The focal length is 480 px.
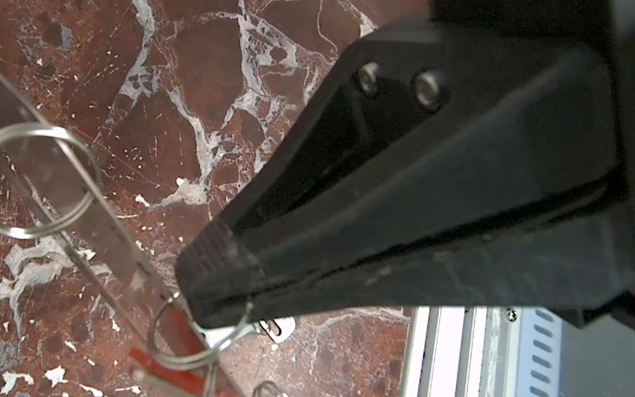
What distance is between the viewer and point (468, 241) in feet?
0.315

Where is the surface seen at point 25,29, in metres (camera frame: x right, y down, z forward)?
(-0.192, -0.105, 0.279)

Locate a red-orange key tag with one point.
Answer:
(178, 360)

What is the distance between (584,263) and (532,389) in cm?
35.6

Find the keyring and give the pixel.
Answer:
(103, 230)

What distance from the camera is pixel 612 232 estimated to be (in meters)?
0.099

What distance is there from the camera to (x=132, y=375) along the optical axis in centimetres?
27.1

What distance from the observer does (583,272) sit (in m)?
0.101

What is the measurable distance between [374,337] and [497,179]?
0.287 metres

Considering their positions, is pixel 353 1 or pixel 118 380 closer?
pixel 118 380

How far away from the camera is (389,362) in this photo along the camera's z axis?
0.363 metres

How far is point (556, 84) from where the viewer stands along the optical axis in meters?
0.086

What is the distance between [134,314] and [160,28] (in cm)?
19.0

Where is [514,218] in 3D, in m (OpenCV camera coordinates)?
(0.033, 0.003, 0.097)

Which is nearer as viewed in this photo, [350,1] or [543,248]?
[543,248]

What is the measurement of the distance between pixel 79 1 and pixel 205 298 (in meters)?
0.292

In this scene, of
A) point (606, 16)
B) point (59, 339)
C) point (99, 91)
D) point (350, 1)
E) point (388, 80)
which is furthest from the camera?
point (350, 1)

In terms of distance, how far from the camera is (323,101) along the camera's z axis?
4.84 inches

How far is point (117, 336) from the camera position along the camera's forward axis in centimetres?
27.1
